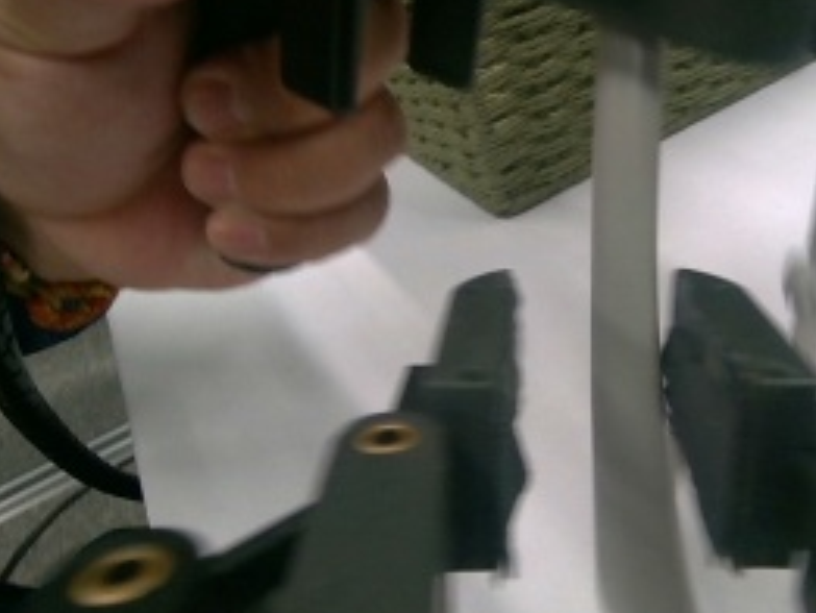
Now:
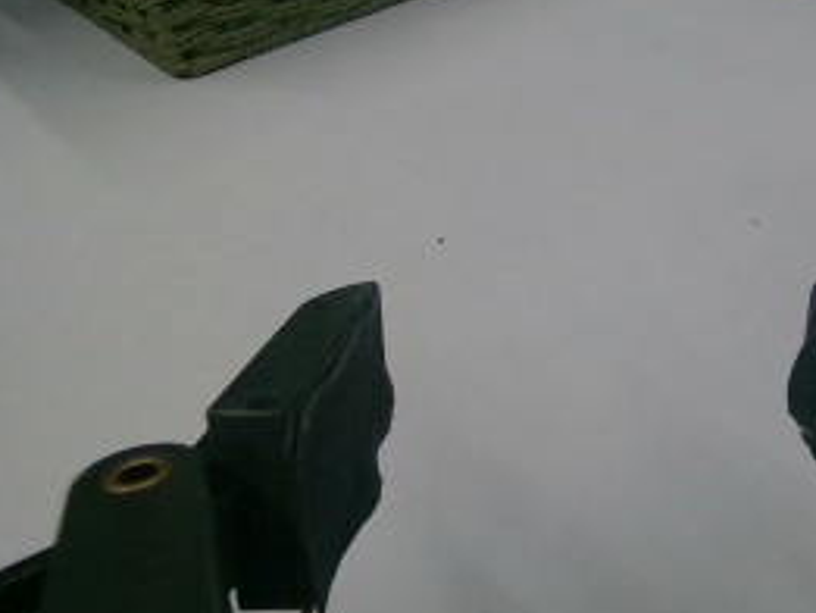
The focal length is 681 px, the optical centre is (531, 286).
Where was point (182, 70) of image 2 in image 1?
[503, 209]
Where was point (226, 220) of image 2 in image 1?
[588, 393]
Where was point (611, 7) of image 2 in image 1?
out of view
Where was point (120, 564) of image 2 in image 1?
on the gripper
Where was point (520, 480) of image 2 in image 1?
out of view
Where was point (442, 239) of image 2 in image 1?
out of view
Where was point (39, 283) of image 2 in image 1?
hidden
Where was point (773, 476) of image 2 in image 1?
out of view
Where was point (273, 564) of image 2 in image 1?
on the gripper
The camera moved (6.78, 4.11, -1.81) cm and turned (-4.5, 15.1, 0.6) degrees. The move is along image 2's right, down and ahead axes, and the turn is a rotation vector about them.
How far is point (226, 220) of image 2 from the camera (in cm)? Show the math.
In image 1: (588, 393)
Lens distortion: small
With the camera's turn undone = (588, 393) rotated by (4.5, -15.1, -0.6) degrees = (408, 340)
Parallax in x = 408 - 226 = 182 px
Pixels from centre = 408 - 531 = -123 px
Depth = (focal length · move right - pixels from centre · move ahead) / parallax = (681 · 6.78 - (-123) · (-1.81)) / 182 = (4617.18 - 222.63) / 182 = 4394.55 / 182 = 24.1 cm
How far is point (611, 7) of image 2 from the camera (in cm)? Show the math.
In image 1: out of view, so can't triangulate
Depth by eye ≈ 37.7 cm
